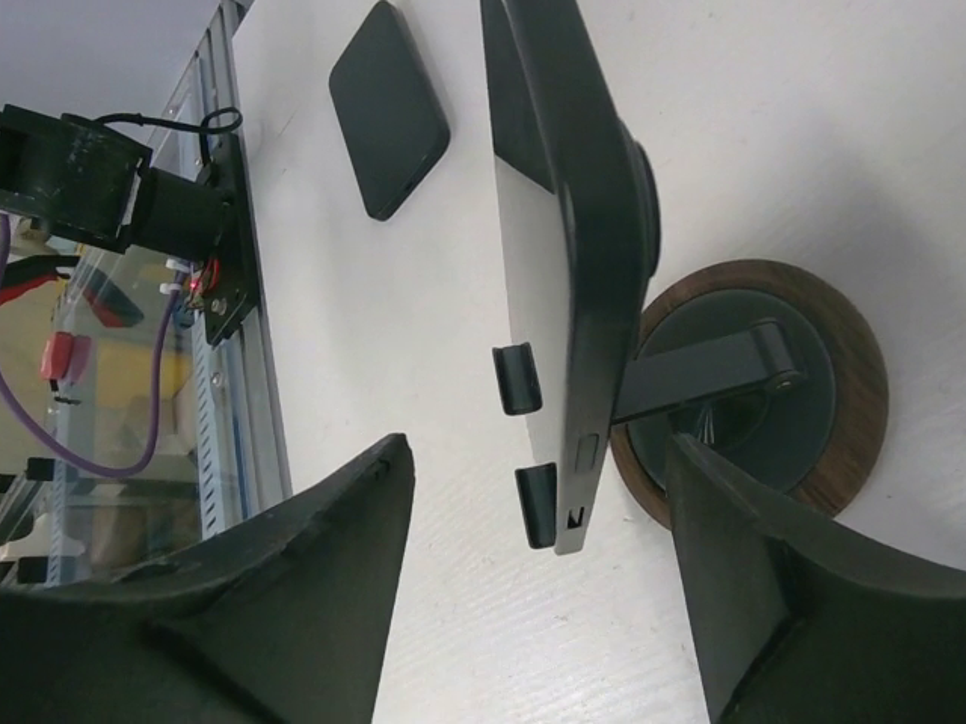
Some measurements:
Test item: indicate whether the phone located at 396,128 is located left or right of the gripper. left
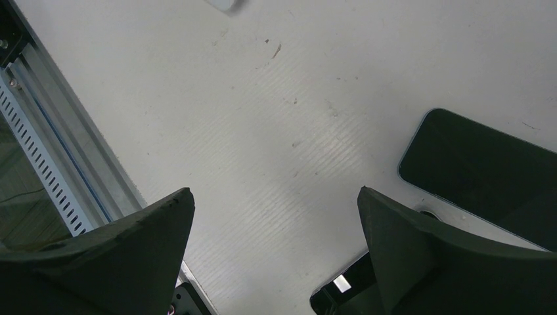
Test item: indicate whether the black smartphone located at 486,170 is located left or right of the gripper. right
